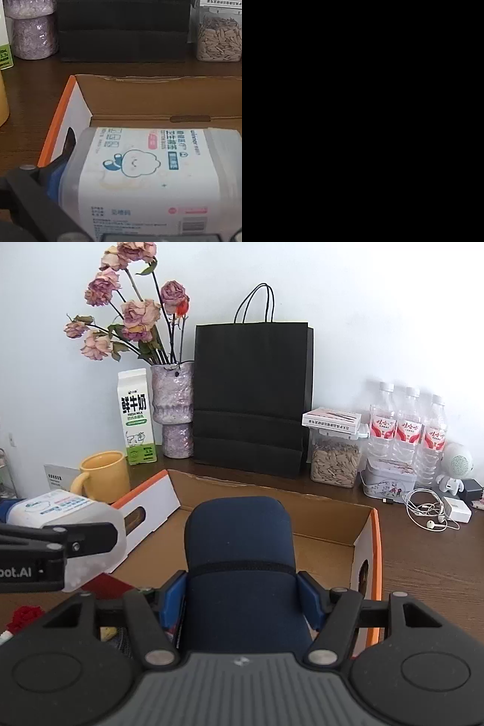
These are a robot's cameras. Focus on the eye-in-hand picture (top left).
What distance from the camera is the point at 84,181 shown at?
11.1cm

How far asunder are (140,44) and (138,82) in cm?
20.1

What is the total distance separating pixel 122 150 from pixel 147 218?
2.9 cm

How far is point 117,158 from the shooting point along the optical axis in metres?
0.118

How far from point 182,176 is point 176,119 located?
321 millimetres

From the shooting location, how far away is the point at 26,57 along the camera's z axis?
608 mm

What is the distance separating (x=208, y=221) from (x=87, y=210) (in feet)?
0.147

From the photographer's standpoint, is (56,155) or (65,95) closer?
(56,155)

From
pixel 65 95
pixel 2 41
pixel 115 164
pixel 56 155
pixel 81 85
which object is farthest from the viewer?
pixel 2 41

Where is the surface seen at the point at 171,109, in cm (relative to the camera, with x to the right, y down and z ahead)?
(7.0, -1.6, 42.3)

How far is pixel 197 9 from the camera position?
20.96 inches

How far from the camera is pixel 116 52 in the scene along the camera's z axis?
1.926ft

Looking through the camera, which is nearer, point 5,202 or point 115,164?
point 5,202

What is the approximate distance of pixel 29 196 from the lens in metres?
0.084

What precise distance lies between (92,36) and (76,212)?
504 millimetres

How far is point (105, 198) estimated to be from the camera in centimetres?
10.8

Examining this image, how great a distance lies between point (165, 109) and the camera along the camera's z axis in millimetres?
423

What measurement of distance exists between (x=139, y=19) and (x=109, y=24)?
57 mm

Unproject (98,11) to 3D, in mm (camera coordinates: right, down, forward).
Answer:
(-45, -203, 546)

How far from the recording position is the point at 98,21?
1.827 ft

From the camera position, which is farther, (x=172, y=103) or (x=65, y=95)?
(x=172, y=103)

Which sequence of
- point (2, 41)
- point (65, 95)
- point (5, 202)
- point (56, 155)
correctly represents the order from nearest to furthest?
1. point (5, 202)
2. point (56, 155)
3. point (65, 95)
4. point (2, 41)

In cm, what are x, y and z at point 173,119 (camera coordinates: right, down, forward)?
(7.3, -0.2, 42.7)
